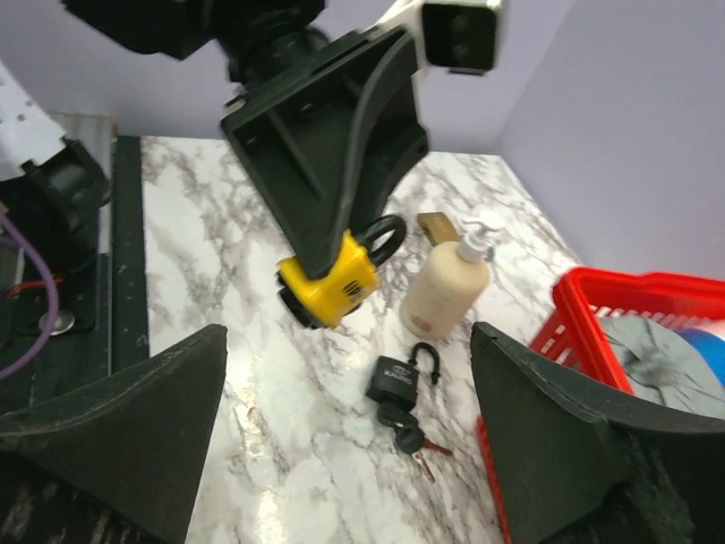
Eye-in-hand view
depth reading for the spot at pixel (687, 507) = 5 cm.
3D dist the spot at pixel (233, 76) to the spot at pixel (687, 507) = 28 cm.
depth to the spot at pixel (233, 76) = 26 cm.
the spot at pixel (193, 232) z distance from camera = 59 cm.
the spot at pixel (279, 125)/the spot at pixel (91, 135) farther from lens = The spot at pixel (91, 135).
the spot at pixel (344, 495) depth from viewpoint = 43 cm.
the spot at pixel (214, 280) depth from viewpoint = 55 cm.
